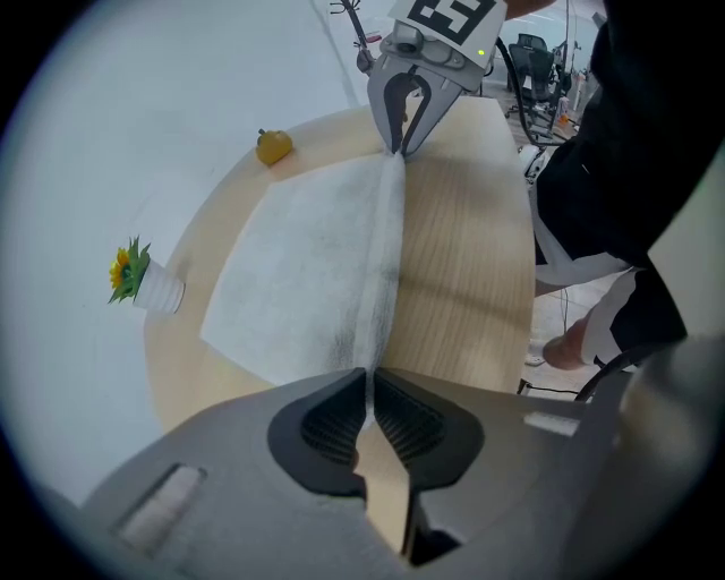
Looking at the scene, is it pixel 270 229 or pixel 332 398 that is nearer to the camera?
pixel 332 398

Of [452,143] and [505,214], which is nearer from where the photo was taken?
[505,214]

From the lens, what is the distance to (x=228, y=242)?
0.265 meters

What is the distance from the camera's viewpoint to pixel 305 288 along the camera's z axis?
0.161 meters

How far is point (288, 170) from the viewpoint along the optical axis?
0.973 ft

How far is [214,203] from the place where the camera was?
427mm

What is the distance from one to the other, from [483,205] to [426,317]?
0.415 feet

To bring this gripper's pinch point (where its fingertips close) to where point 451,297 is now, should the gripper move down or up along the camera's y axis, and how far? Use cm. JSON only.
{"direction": "up", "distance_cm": 4.5}

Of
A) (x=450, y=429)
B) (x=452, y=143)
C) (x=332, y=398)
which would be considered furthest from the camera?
(x=452, y=143)

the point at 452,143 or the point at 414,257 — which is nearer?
the point at 414,257

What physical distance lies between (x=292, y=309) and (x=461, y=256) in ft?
0.524

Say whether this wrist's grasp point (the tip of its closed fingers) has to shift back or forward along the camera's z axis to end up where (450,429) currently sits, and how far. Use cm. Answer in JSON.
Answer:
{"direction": "back", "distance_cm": 6.5}

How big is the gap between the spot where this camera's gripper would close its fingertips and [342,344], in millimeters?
39

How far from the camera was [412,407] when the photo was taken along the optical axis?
70 mm

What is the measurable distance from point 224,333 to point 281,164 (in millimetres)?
379

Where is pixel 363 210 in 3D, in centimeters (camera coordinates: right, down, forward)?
(-0.2, -8.3, 17.7)

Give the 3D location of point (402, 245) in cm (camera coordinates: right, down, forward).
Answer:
(3.4, -3.7, 15.0)

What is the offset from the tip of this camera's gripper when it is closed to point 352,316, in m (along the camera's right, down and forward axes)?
(-0.018, -0.028, 0.032)

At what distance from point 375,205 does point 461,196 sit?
91 millimetres

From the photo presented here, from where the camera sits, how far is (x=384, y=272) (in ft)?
0.478

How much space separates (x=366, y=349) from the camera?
131 mm

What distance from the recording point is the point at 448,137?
0.640 ft

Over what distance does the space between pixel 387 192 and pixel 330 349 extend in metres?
0.174

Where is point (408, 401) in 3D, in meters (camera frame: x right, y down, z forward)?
(0.021, 0.057, 0.073)

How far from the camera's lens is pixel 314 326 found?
0.484 feet

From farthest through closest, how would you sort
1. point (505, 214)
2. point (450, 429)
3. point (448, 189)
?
point (448, 189) → point (505, 214) → point (450, 429)

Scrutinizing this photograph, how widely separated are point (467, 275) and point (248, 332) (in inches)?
8.78
